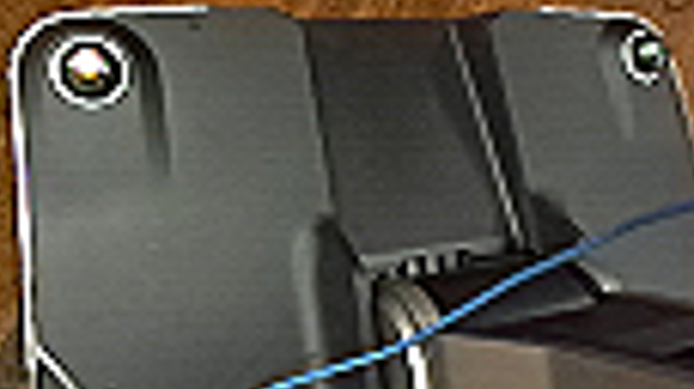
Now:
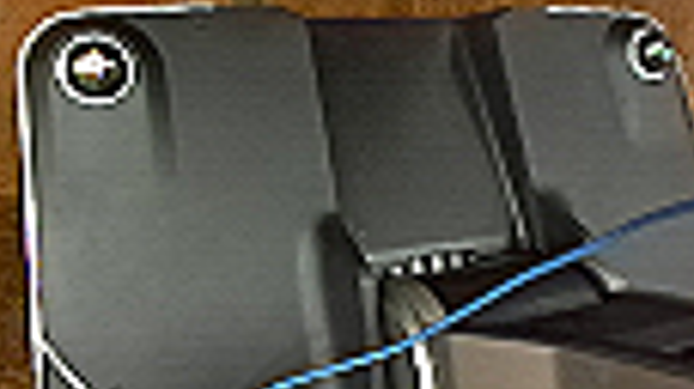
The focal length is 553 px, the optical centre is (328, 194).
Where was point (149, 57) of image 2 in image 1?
moved
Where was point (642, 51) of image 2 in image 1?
moved
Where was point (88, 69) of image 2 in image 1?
moved
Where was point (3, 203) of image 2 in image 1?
hidden
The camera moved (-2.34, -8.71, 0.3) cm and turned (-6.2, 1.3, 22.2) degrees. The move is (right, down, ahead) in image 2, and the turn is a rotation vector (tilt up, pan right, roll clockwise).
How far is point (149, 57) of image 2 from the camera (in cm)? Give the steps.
In image 1: it moved, so can't triangulate
Depth ≈ 42.2 cm
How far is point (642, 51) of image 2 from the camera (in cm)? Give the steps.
In image 1: it moved, so can't triangulate
Depth ≈ 57.0 cm
